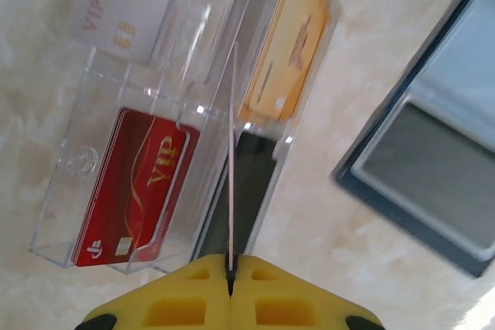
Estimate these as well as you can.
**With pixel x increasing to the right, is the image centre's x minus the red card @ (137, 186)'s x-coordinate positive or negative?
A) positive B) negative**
A

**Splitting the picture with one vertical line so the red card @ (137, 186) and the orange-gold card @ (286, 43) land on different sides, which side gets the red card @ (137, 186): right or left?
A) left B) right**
A

